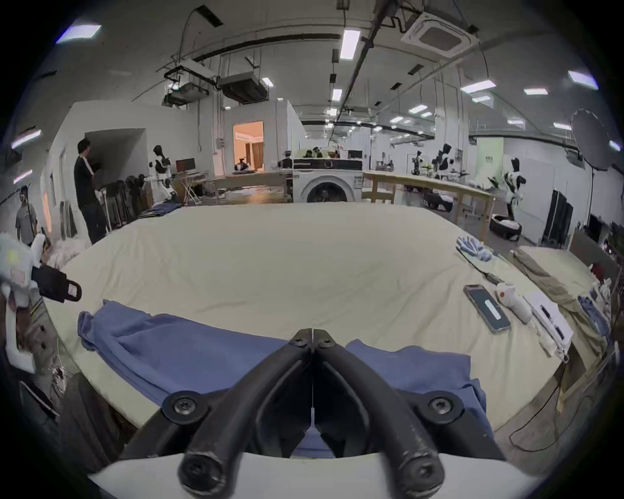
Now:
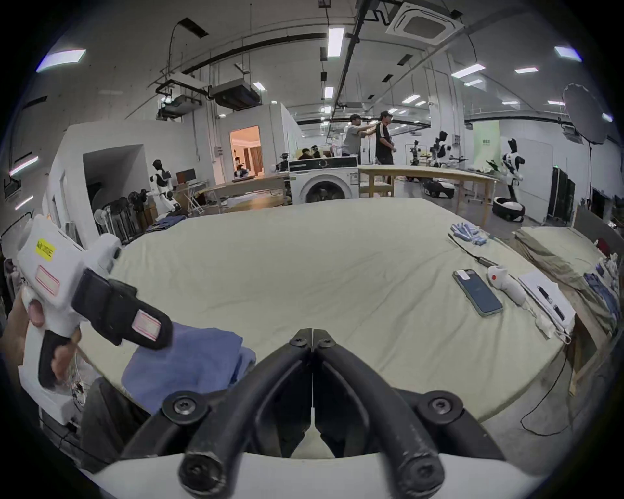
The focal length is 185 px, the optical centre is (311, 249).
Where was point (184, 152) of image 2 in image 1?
[186, 140]
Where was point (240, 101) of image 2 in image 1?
[247, 95]
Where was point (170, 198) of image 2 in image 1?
[167, 185]
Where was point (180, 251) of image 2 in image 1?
[174, 240]
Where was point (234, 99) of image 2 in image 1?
[242, 92]
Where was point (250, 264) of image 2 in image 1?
[251, 261]
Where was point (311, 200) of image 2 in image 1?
[312, 200]
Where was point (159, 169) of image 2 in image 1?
[159, 155]
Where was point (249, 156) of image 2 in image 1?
[250, 151]
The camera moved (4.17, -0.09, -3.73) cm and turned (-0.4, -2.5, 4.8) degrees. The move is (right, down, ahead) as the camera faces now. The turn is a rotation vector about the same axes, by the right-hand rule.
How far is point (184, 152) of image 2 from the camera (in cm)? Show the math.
In image 1: (186, 140)
Lens distortion: too large to triangulate
Depth: about 447.3 cm
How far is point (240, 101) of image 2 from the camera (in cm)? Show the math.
In image 1: (247, 95)
Lens distortion: too large to triangulate
Depth: about 417.3 cm
